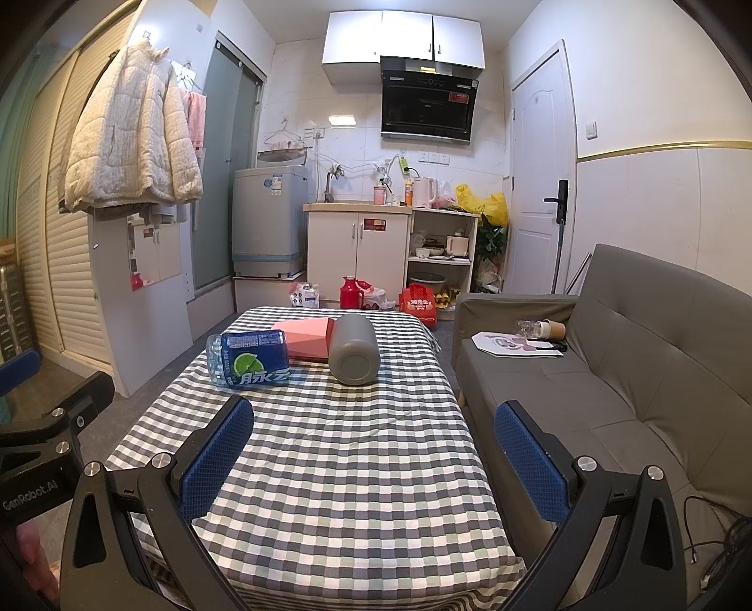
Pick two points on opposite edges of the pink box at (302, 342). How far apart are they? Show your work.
Physical size: about 6.1 cm
Endpoints: (302, 319), (302, 358)
Size in the image = 358 - 319 = 39 px
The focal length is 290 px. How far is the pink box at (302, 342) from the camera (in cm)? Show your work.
Depth = focal length * physical size / size in the image = 290 * 6.1 / 39 = 45.4 cm
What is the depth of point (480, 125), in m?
1.97
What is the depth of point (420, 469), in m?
0.25
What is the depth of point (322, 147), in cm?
210.2
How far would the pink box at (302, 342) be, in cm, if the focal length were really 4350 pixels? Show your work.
Depth = focal length * physical size / size in the image = 4350 * 6.1 / 39 = 680.4 cm
